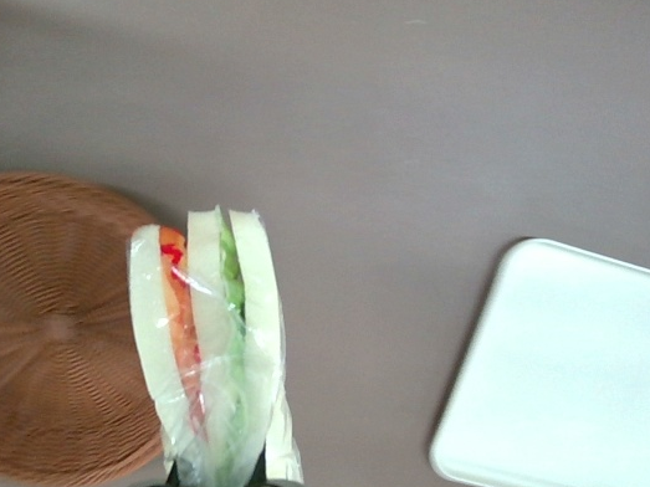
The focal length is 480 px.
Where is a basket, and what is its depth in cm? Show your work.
Pixel: (13, 358)
Endpoints: (13, 173), (27, 482)
Size in the image = √((27 − 13)² + (482 − 173)²) = 309 px
Actual size ≈ 28.3 cm
Distance from the camera = focal length × actual size ÷ size in the image = 480 × 28.3 ÷ 309 = 44.0 cm
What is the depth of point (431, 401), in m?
0.494
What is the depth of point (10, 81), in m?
0.429
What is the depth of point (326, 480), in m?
0.510
